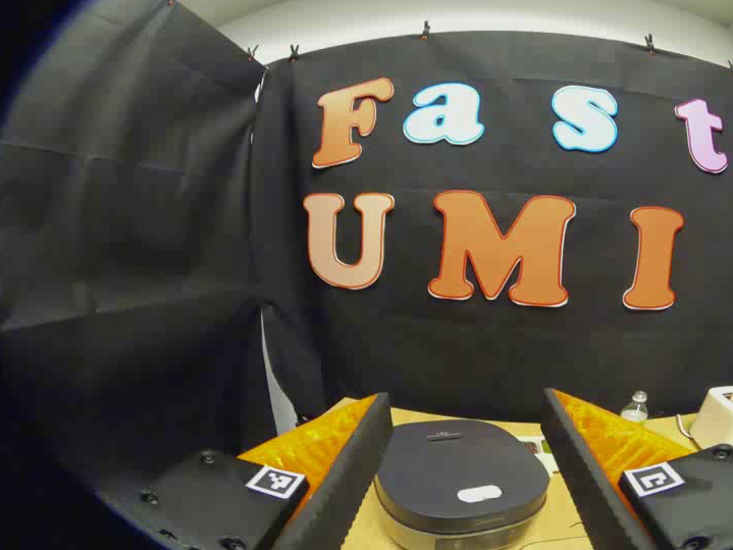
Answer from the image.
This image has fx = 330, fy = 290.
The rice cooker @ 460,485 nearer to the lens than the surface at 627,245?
yes
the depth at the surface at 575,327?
0.699 m
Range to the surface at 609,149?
0.616 m
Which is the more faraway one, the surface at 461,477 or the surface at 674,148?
the surface at 674,148
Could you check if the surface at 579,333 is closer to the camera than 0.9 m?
yes
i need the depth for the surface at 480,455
0.369 m
